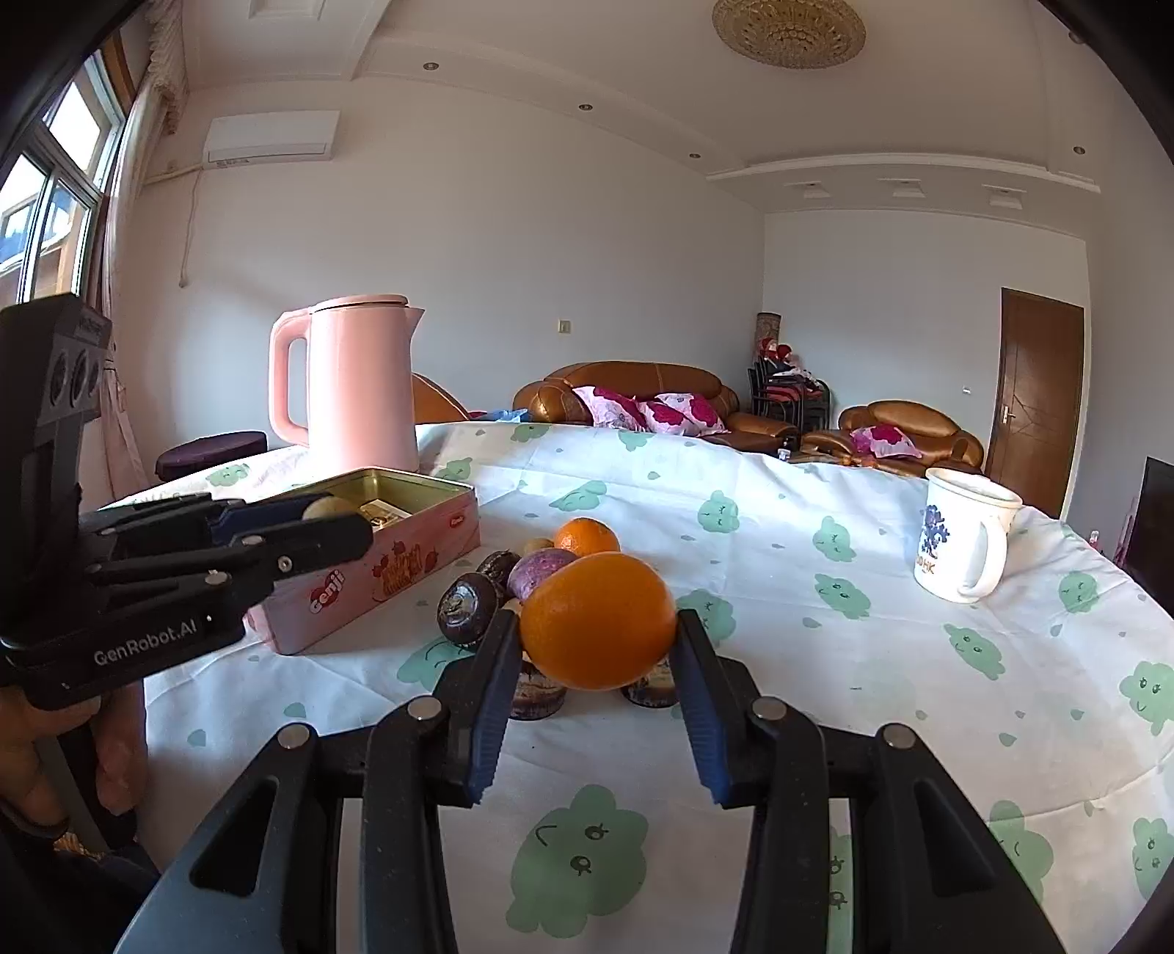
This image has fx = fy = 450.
Input: Quick check: width of the orange, in inches? Number only.
Output: 1.5
